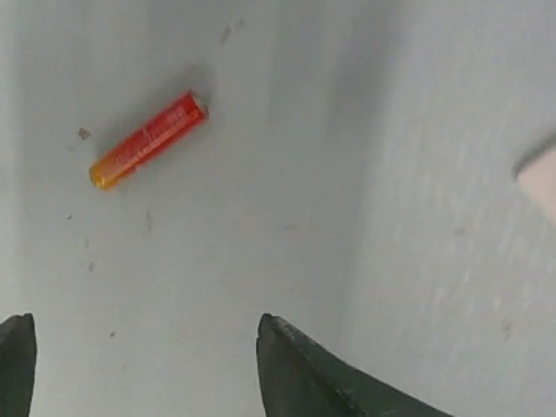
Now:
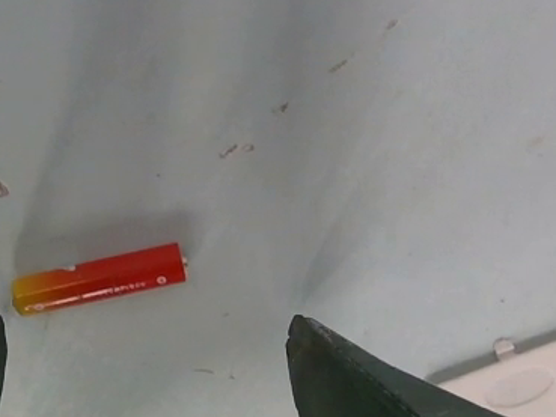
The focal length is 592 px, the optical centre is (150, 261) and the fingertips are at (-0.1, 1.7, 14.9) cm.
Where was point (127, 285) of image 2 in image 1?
[164, 138]
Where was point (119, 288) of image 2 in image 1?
[159, 142]
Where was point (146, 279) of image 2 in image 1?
[177, 128]
